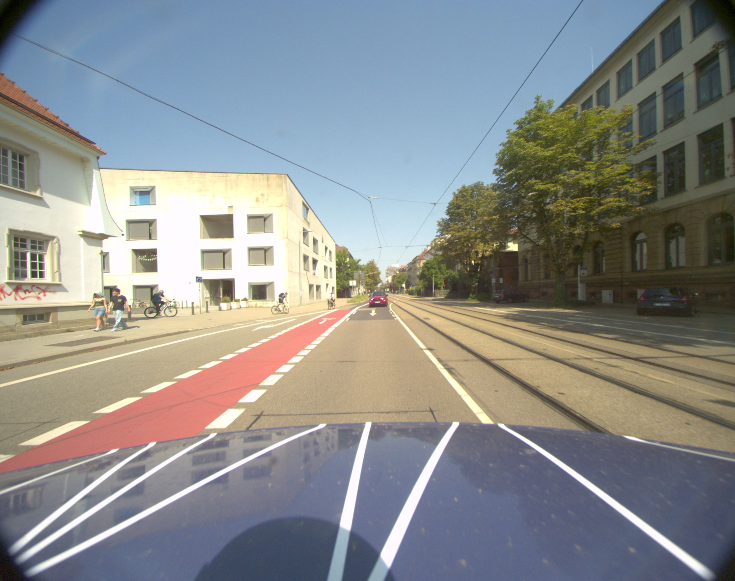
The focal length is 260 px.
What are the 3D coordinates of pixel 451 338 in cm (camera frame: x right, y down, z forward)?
(256, 141, 806)

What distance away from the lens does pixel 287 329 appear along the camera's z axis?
39.4 ft

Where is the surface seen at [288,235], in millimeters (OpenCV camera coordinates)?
(-8118, -5836, 26147)

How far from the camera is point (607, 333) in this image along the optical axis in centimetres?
832

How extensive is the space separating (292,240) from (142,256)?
16477mm

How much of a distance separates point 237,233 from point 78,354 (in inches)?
814

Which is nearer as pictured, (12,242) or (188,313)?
(12,242)

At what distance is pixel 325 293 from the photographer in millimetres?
43440

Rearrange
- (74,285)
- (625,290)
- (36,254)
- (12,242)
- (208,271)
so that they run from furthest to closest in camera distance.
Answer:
(208,271), (625,290), (74,285), (36,254), (12,242)

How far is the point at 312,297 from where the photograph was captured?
3614 centimetres

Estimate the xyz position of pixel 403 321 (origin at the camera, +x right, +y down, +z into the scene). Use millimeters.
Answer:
(1698, 1359, 12659)

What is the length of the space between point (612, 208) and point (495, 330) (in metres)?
16.4

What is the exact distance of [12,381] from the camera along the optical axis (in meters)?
5.61

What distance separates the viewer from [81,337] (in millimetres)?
10182

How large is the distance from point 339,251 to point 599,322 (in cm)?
5387

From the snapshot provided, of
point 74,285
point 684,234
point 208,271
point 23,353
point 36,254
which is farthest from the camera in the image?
point 208,271

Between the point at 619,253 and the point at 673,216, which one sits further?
the point at 619,253

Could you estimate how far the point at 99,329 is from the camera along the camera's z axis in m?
10.8

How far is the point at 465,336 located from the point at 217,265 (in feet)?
87.1

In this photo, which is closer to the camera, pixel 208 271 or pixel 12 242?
pixel 12 242

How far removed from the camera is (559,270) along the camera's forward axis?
18.9m

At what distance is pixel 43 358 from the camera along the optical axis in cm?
713

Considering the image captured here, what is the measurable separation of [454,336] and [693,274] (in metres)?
18.5
